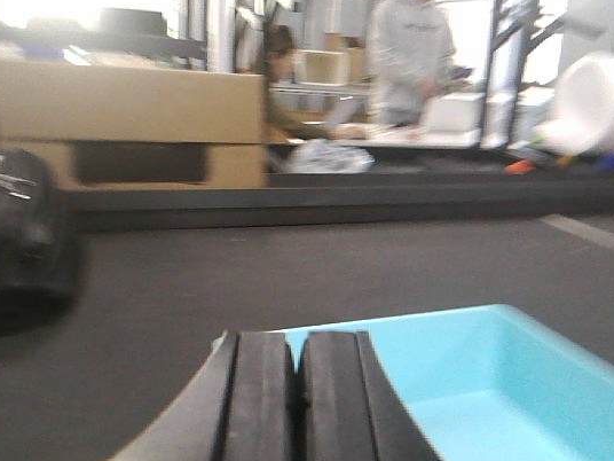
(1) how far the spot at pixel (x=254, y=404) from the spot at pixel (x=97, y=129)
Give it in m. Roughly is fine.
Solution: The distance is about 1.01 m.
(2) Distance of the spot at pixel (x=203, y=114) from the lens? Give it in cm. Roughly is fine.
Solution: 106 cm, roughly.
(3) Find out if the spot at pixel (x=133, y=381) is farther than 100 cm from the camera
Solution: No.
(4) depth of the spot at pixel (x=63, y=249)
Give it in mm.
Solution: Depth: 750 mm.
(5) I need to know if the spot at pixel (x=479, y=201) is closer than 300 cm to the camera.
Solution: Yes.
